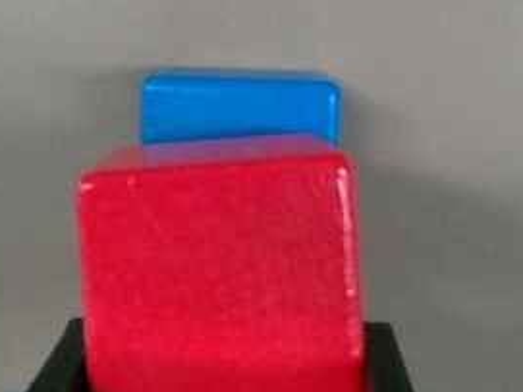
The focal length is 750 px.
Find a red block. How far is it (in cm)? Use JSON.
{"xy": [219, 244], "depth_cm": 13.1}
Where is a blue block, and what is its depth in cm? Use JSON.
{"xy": [186, 103], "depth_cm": 18.2}
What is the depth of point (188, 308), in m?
0.131
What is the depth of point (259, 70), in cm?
23.1
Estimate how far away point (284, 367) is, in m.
0.132
